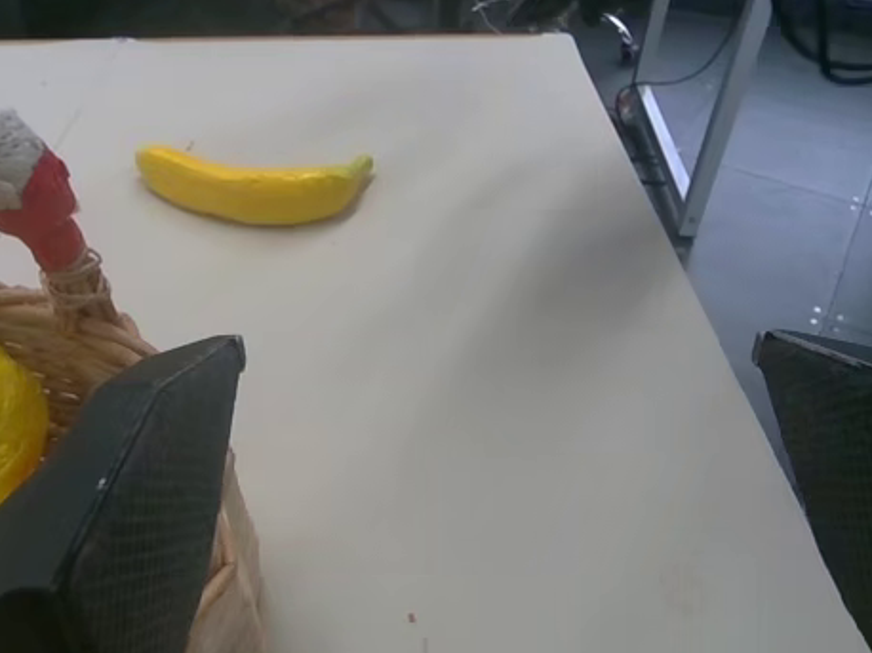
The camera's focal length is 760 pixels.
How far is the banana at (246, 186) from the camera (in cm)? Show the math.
Physical span: about 13.9 cm
Opposite edges: (146, 181), (359, 193)
Span in the image = sqrt((359 - 146)^2 + (193 - 181)^2) = 213 px
Depth = focal length * physical span / span in the image = 760 * 13.9 / 213 = 49.6 cm
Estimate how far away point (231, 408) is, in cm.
9.8
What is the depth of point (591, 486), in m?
0.315
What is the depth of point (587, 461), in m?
0.325
